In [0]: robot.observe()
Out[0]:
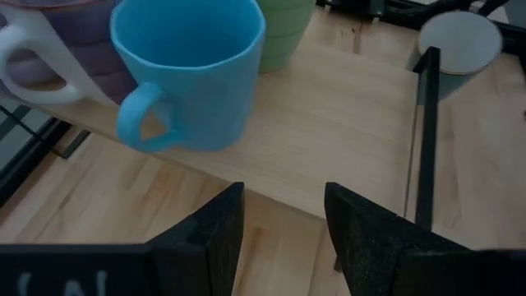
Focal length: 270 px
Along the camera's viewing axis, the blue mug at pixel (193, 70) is 131 mm out.
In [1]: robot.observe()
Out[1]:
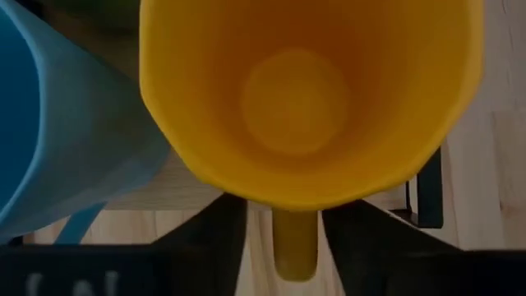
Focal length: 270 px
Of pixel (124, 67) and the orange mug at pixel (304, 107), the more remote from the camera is pixel (124, 67).
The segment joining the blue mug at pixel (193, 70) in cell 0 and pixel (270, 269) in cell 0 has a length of 257 mm.
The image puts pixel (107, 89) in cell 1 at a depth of 103 mm.
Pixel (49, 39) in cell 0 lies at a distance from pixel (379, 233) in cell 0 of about 197 mm.
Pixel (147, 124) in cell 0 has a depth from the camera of 226 mm.
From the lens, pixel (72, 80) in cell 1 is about 83 mm away.
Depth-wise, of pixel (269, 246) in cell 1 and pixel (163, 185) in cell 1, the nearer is pixel (163, 185) in cell 1.
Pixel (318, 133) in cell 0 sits 235 mm from the camera.
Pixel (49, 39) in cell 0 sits 154 mm from the camera.
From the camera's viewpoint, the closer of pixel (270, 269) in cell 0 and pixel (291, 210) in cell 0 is pixel (291, 210) in cell 0.
